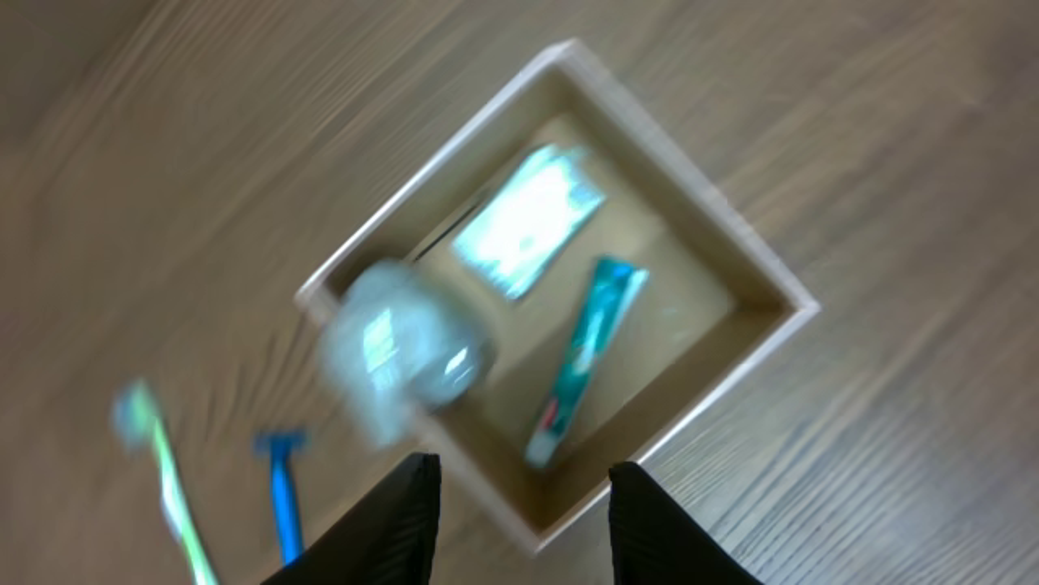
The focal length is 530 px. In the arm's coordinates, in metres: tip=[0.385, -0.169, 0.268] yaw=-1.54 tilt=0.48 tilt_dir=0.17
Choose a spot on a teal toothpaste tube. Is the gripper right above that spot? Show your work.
Teal toothpaste tube: at (619, 278)
Where the gripper would land: (549, 348)
Error right in the image ≈ 0.047 m
Error up in the image ≈ 0.049 m
Image right, in the arm's axes = (cos(yaw), sin(yaw)) = (cos(-1.54), sin(-1.54)) = (0.031, -1.000)
Image up, in the arm's axes = (-sin(yaw), cos(yaw)) = (1.000, 0.031)
Move = error right * image right + error up * image up = 0.047 * (0.031, -1.000) + 0.049 * (1.000, 0.031) = (0.050, -0.045) m
New position = tip + move = (0.385, -0.169) + (0.050, -0.045) = (0.435, -0.214) m
Distance to move = sqrt(0.050^2 + (-0.045)^2) = 0.067 m
Lined up (within 0.02 m)? 0.067 >= 0.02, so no
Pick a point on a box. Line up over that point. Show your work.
Box: at (723, 303)
Where the gripper would land: (549, 348)
Error right in the image ≈ 0.119 m
Error up in the image ≈ 0.032 m
Image right, in the arm's axes = (cos(yaw), sin(yaw)) = (cos(-1.54), sin(-1.54)) = (0.031, -1.000)
Image up, in the arm's axes = (-sin(yaw), cos(yaw)) = (1.000, 0.031)
Move = error right * image right + error up * image up = 0.119 * (0.031, -1.000) + 0.032 * (1.000, 0.031) = (0.036, -0.118) m
New position = tip + move = (0.385, -0.169) + (0.036, -0.118) = (0.421, -0.287) m
Distance to move = sqrt(0.036^2 + (-0.118)^2) = 0.123 m
Lined up already (within 0.02 m)? 0.123 >= 0.02, so no
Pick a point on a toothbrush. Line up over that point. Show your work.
Toothbrush: at (135, 411)
Where the gripper would land: (549, 348)
Error right in the image ≈ -0.309 m
Error up in the image ≈ -0.053 m
Image right, in the arm's axes = (cos(yaw), sin(yaw)) = (cos(-1.54), sin(-1.54)) = (0.031, -1.000)
Image up, in the arm's axes = (-sin(yaw), cos(yaw)) = (1.000, 0.031)
Move = error right * image right + error up * image up = -0.309 * (0.031, -1.000) + (-0.053) * (1.000, 0.031) = (-0.063, 0.307) m
New position = tip + move = (0.385, -0.169) + (-0.063, 0.307) = (0.322, 0.138) m
Distance to move = sqrt((-0.063)^2 + 0.307^2) = 0.313 m
Lined up already (within 0.02 m)? 0.313 >= 0.02, so no
